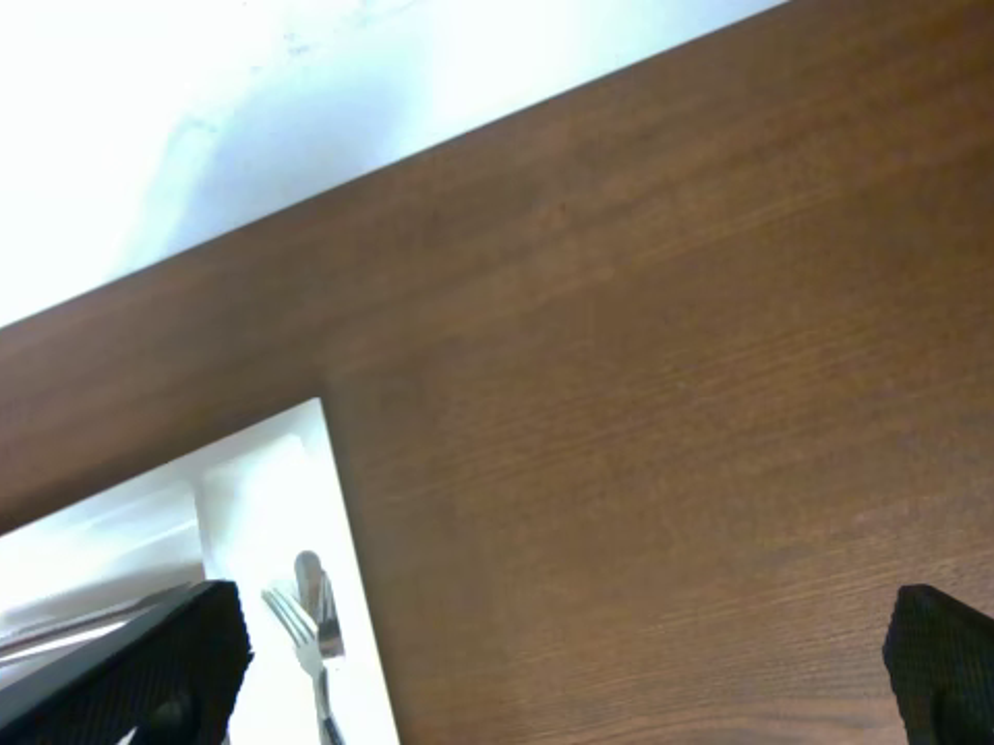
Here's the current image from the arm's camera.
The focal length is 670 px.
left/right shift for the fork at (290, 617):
left by 16.6cm
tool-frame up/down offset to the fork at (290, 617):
down by 23.7cm
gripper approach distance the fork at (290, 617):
23.6cm
